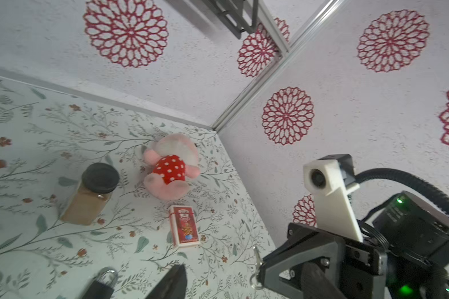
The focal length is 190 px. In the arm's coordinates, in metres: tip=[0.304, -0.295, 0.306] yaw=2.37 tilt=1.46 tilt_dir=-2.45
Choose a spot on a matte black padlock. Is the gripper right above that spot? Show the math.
Matte black padlock: at (95, 298)
Spot straight below the gripper: below the image
Error right in the image ~ -0.003 m
Error up in the image ~ 0.071 m
Image right, in the arm's axes = (cos(yaw), sin(yaw)) = (cos(2.37), sin(2.37)) = (-0.717, 0.697)
Image up, in the arm's axes = (-sin(yaw), cos(yaw)) = (-0.697, -0.717)
Move = error right * image right + error up * image up = -0.003 * (-0.717, 0.697) + 0.071 * (-0.697, -0.717) = (-0.047, -0.053) m
Target = tip + move = (0.304, -0.295) + (-0.047, -0.053) = (0.257, -0.348) m
Length of the move = sqrt((-0.047)**2 + (-0.053)**2) = 0.071 m
Lined up (within 0.02 m)? 0.071 >= 0.02, so no
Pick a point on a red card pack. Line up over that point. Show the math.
Red card pack: at (181, 213)
Spot straight below the gripper: below the image
Error right in the image ~ 0.076 m
Error up in the image ~ 0.256 m
Image right, in the arm's axes = (cos(yaw), sin(yaw)) = (cos(2.37), sin(2.37)) = (-0.717, 0.697)
Image up, in the arm's axes = (-sin(yaw), cos(yaw)) = (-0.697, -0.717)
Move = error right * image right + error up * image up = 0.076 * (-0.717, 0.697) + 0.256 * (-0.697, -0.717) = (-0.233, -0.131) m
Target = tip + move = (0.304, -0.295) + (-0.233, -0.131) = (0.071, -0.426) m
Length of the move = sqrt((-0.233)**2 + (-0.131)**2) = 0.267 m
Lined up to begin with (within 0.02 m)? 0.267 >= 0.02, so no
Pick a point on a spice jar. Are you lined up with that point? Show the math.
Spice jar: at (97, 185)
Spot straight below the gripper: below the image
Error right in the image ~ -0.086 m
Error up in the image ~ 0.155 m
Image right, in the arm's axes = (cos(yaw), sin(yaw)) = (cos(2.37), sin(2.37)) = (-0.717, 0.697)
Image up, in the arm's axes = (-sin(yaw), cos(yaw)) = (-0.697, -0.717)
Move = error right * image right + error up * image up = -0.086 * (-0.717, 0.697) + 0.155 * (-0.697, -0.717) = (-0.046, -0.171) m
Target = tip + move = (0.304, -0.295) + (-0.046, -0.171) = (0.258, -0.466) m
Length of the move = sqrt((-0.046)**2 + (-0.171)**2) = 0.177 m
Lined up (within 0.02 m)? 0.177 >= 0.02, so no
